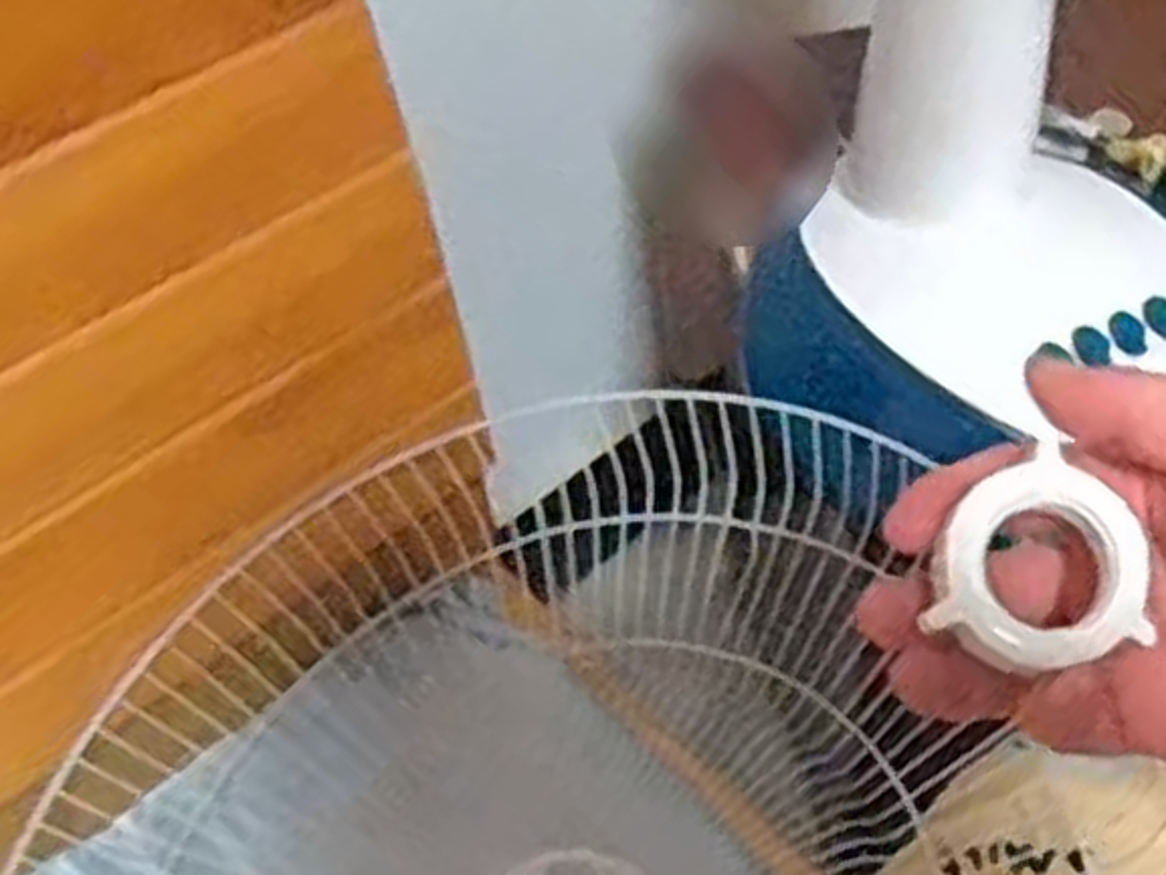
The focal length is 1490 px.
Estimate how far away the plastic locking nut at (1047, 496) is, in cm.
35.0
